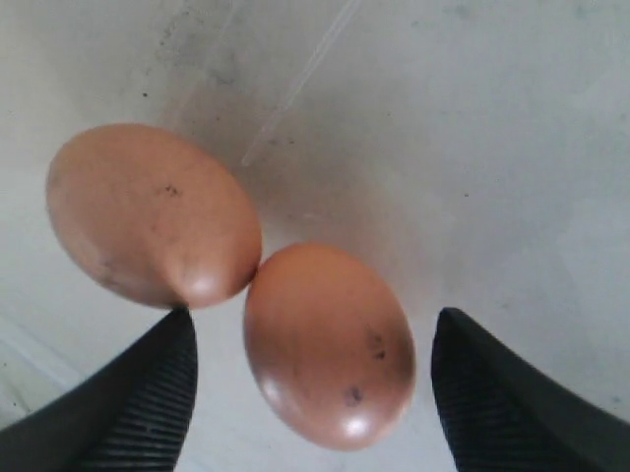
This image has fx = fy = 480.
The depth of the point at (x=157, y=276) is 4in.
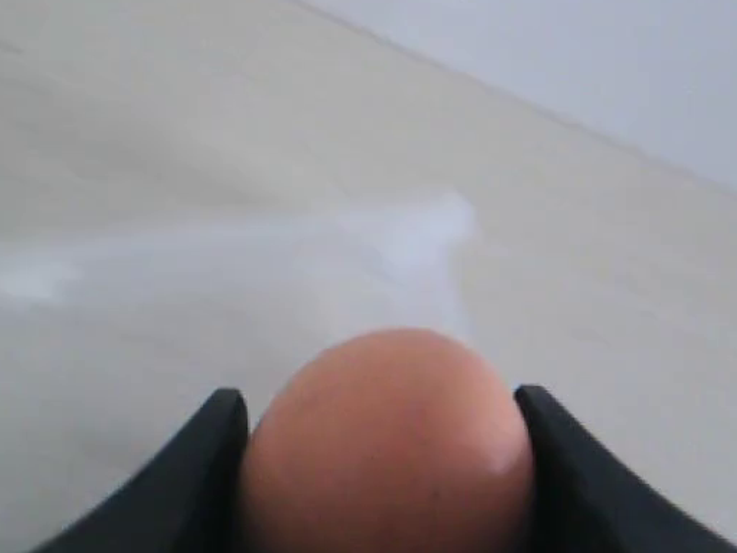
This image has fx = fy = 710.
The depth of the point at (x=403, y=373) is 4in.
